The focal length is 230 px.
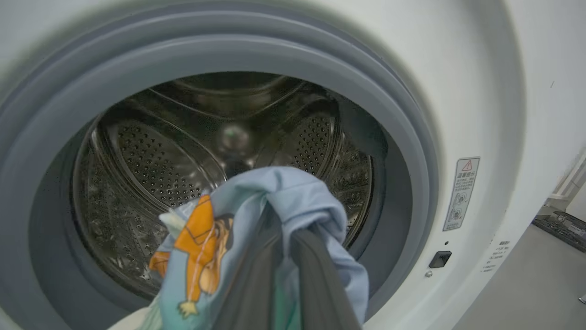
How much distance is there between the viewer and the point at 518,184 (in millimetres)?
192

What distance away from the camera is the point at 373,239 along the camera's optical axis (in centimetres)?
25.8

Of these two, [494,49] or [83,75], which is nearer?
[83,75]

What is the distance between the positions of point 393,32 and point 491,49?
0.076 metres

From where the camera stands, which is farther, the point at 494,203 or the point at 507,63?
the point at 494,203

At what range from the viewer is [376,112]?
0.139 meters

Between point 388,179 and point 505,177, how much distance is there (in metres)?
0.098

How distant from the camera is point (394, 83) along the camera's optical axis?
0.133 m

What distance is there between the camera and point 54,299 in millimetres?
145

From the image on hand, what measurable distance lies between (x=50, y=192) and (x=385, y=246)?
28.7cm

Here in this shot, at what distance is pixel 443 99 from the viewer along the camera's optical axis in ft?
0.493

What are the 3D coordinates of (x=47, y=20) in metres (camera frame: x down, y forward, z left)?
(-0.054, 0.080, 0.095)

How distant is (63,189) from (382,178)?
0.277 meters

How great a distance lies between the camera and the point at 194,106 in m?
0.421

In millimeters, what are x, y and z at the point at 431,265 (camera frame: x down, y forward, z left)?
(115, 238, -151)

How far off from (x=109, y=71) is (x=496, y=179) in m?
0.290

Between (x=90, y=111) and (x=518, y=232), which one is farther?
(x=518, y=232)

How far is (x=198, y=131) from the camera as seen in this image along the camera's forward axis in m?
0.443

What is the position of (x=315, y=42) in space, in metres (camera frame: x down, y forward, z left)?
(-0.058, 0.112, -0.012)

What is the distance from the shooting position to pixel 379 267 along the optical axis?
0.782ft

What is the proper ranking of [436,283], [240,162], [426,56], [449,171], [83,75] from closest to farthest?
[83,75]
[426,56]
[449,171]
[436,283]
[240,162]

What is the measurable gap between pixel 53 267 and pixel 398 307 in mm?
332

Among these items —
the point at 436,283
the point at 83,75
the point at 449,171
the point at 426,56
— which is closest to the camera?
the point at 83,75
